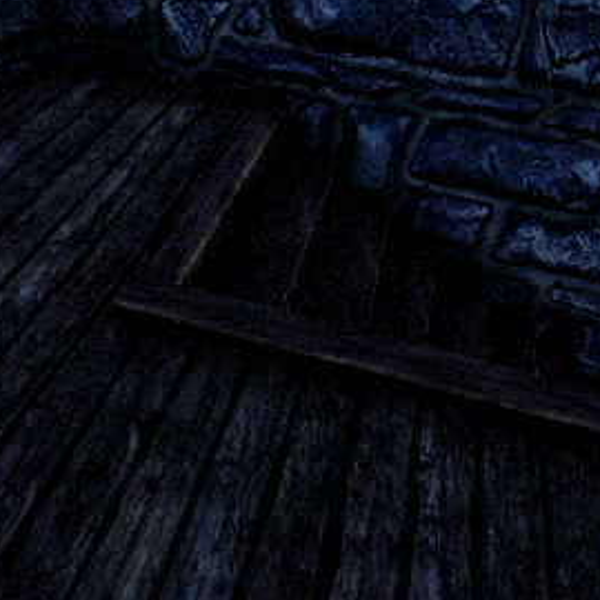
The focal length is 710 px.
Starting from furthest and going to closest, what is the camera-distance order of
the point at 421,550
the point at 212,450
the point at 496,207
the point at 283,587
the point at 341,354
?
1. the point at 496,207
2. the point at 341,354
3. the point at 212,450
4. the point at 421,550
5. the point at 283,587

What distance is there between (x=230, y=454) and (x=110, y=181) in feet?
5.05

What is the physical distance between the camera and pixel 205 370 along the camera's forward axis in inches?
91.8

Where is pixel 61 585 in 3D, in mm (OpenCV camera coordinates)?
(-565, 658, 1743)

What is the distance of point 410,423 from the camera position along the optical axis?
2281 mm

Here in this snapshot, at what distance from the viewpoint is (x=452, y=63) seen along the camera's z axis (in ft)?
11.9

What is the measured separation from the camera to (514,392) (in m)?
2.35

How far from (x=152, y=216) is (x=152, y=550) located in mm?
1485

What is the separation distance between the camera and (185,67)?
12.9ft

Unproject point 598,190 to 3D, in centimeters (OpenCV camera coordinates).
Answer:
(161, -62, 388)

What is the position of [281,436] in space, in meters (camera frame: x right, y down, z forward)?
(-0.06, 0.39, 2.17)

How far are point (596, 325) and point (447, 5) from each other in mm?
2149

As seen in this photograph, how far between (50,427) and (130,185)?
1.35 m

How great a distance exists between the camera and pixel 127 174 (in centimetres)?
316

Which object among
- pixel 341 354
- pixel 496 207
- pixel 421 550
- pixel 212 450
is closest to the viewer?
pixel 421 550

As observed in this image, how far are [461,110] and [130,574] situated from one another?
289cm

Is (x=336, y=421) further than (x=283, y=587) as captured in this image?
Yes

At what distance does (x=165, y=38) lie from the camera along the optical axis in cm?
386

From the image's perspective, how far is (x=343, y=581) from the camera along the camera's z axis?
6.10ft

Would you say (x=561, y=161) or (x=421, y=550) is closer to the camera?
(x=421, y=550)

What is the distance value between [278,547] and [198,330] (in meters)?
0.78

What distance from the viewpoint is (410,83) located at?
3730 mm

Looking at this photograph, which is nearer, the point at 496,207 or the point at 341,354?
the point at 341,354
